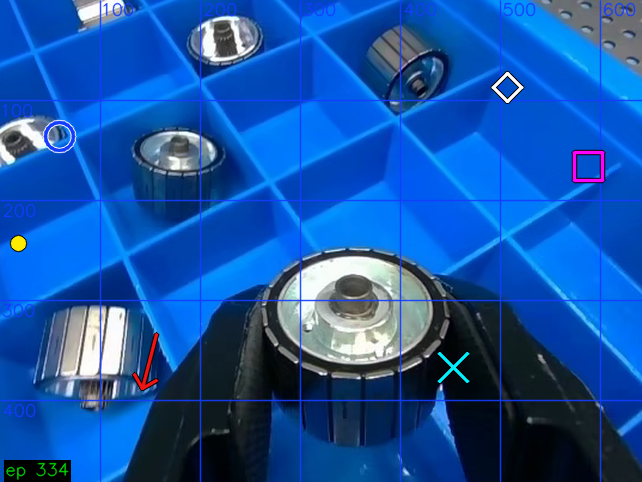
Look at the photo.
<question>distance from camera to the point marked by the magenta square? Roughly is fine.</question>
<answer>166 millimetres</answer>
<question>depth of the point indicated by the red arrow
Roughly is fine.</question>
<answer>140 millimetres</answer>
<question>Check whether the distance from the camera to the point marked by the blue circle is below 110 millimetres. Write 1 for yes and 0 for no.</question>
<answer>0</answer>
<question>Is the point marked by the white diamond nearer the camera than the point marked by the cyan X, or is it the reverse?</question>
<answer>the point marked by the cyan X</answer>
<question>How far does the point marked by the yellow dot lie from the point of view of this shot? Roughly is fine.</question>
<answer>179 millimetres</answer>
